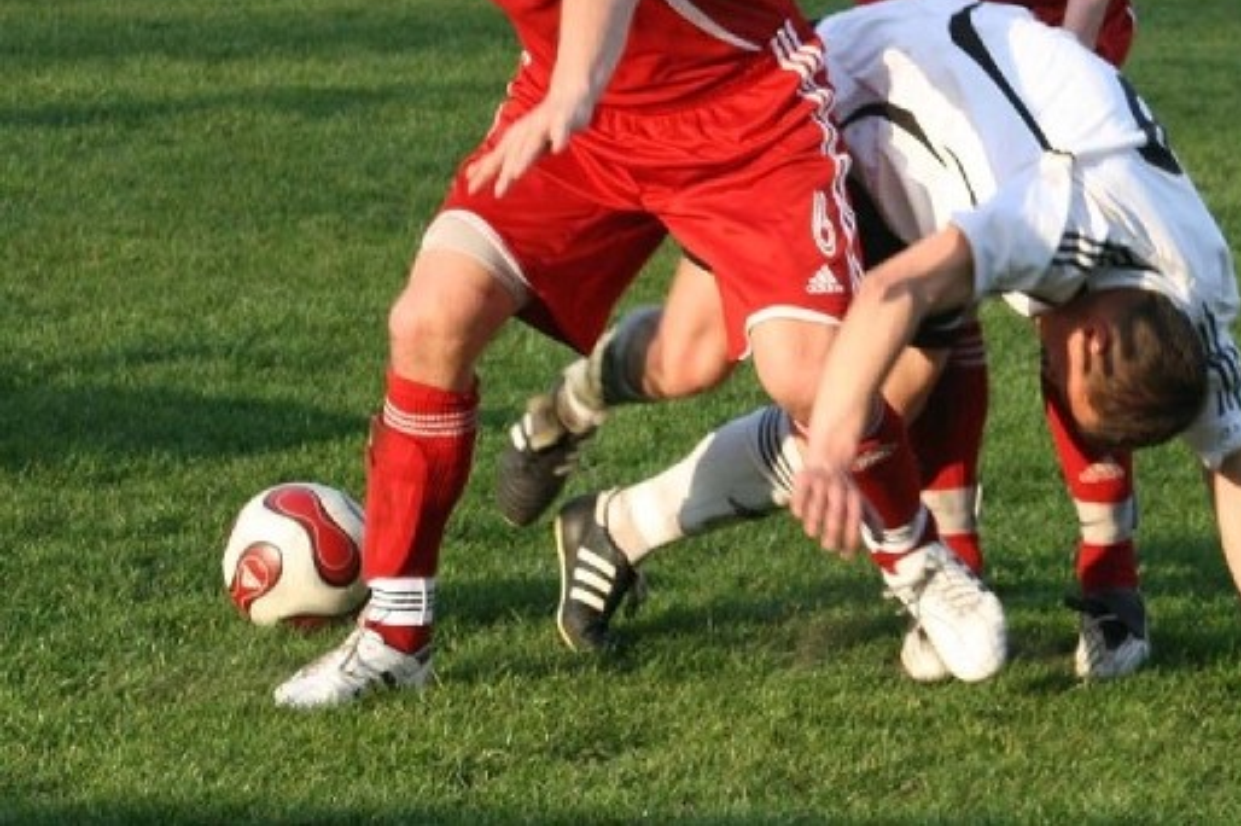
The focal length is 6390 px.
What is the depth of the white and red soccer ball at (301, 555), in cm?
1120.3
